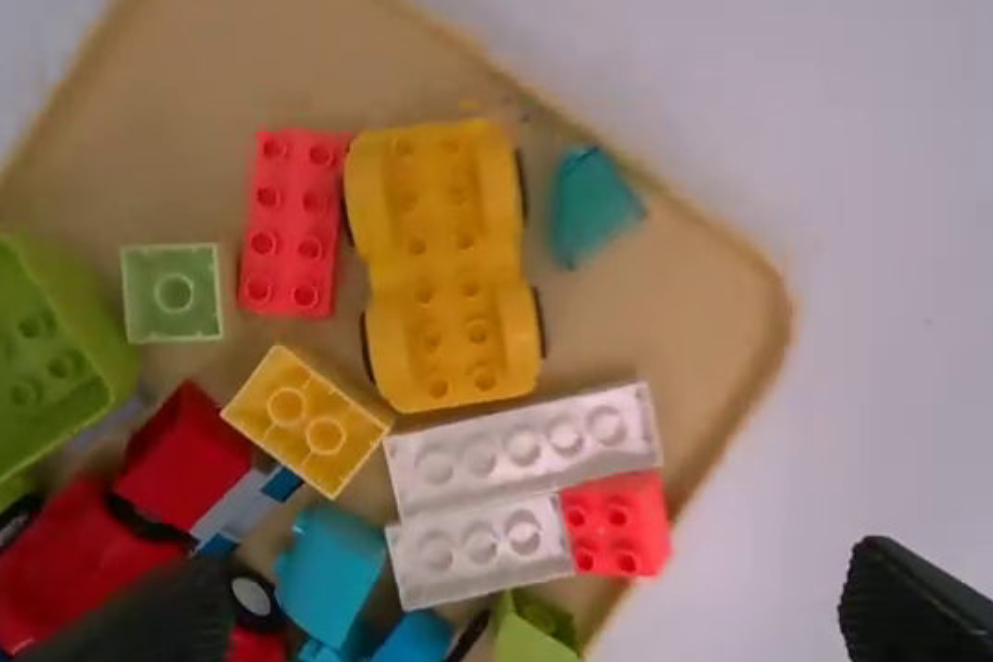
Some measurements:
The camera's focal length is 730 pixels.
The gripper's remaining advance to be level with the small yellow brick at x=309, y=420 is 6 inches.
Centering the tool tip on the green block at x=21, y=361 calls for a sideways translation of 7 inches left.
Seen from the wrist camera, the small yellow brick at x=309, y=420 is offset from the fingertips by 3 inches left.
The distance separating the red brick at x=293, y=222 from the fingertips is 8 inches.
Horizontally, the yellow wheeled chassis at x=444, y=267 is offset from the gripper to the left.
